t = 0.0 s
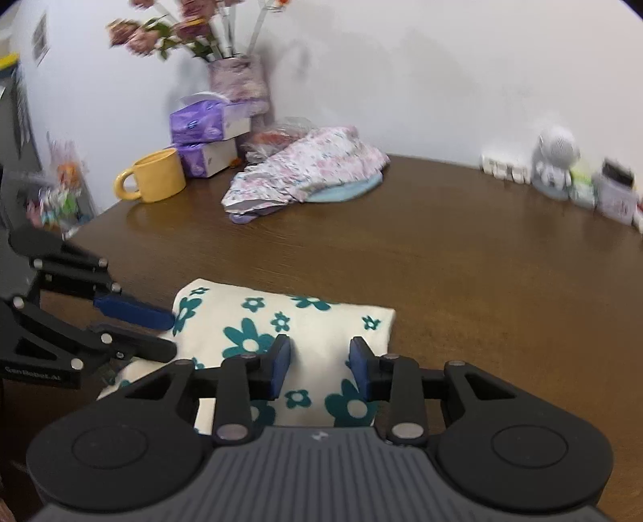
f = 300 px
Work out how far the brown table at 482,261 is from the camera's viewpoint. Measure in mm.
291 mm
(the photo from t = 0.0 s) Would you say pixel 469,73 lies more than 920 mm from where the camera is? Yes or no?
No
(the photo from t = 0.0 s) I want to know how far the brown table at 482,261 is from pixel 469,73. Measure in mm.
415 mm
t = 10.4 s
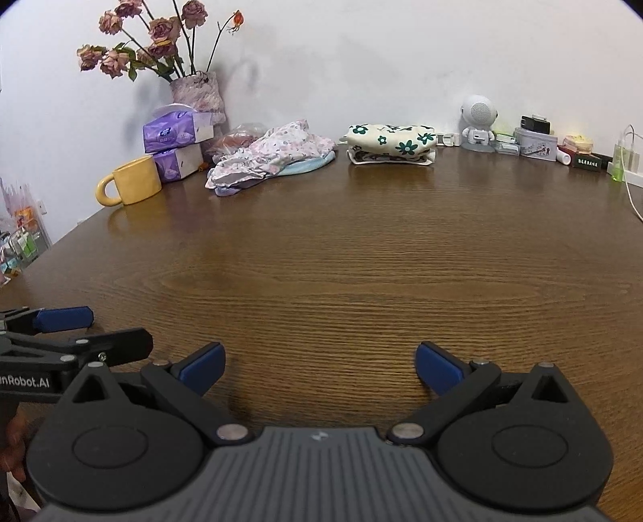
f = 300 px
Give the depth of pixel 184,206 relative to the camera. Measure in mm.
434 mm
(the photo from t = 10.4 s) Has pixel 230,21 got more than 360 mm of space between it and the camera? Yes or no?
Yes
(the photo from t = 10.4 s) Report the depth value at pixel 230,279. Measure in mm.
248 mm
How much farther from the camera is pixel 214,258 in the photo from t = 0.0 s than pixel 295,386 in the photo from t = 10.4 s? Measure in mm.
171 mm
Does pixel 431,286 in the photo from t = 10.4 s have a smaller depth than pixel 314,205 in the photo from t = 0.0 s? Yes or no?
Yes
